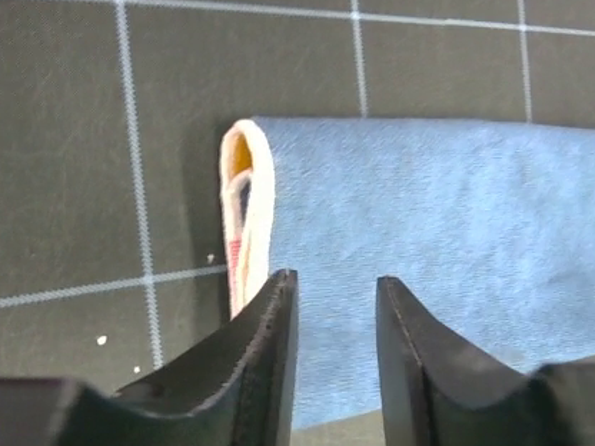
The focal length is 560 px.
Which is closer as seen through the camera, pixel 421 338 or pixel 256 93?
pixel 421 338

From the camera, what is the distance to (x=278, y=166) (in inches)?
8.41

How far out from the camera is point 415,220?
9.81 inches

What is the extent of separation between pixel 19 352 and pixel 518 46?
0.281 meters

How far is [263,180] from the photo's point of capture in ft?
0.672

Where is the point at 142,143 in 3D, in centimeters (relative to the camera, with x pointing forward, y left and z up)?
(22.3, 6.0, 3.1)

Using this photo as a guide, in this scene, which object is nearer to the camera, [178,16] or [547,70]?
[178,16]

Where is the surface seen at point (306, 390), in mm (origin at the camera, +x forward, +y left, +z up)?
(224, -4, -67)

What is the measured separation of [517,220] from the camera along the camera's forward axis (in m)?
0.278

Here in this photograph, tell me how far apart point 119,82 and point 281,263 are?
0.304 ft

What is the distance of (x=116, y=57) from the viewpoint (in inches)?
8.62

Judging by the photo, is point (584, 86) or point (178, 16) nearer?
point (178, 16)

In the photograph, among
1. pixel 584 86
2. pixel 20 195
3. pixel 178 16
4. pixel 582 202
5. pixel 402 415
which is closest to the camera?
pixel 402 415

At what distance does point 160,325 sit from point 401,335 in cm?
14.8

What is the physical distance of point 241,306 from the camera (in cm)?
22.3

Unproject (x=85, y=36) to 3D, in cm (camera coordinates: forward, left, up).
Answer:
(21.5, 7.8, 6.9)

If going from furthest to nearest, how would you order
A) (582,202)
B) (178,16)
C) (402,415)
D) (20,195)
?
(582,202) → (178,16) → (20,195) → (402,415)

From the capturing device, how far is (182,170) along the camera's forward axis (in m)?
0.230

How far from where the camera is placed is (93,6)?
0.216 metres

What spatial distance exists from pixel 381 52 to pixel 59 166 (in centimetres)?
15.1

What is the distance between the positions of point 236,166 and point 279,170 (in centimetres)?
2.4

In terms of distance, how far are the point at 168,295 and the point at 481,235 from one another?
0.485ft

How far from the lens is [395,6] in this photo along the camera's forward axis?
0.885 ft
